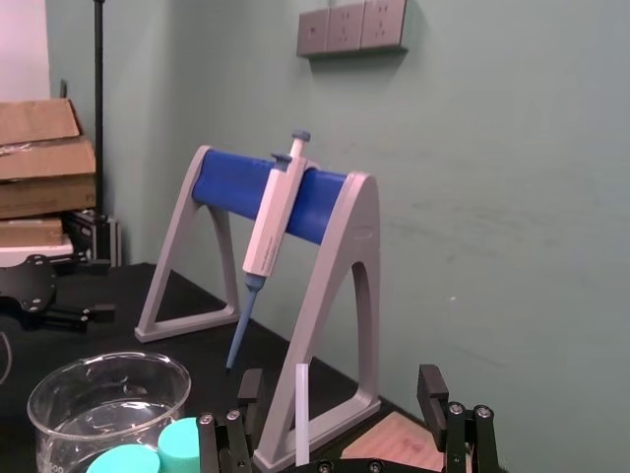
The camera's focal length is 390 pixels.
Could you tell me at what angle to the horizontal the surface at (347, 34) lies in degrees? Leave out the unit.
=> 90
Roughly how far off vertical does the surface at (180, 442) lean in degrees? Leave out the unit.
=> 88
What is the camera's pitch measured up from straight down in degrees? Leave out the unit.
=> 77
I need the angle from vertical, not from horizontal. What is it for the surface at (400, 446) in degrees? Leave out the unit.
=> 86
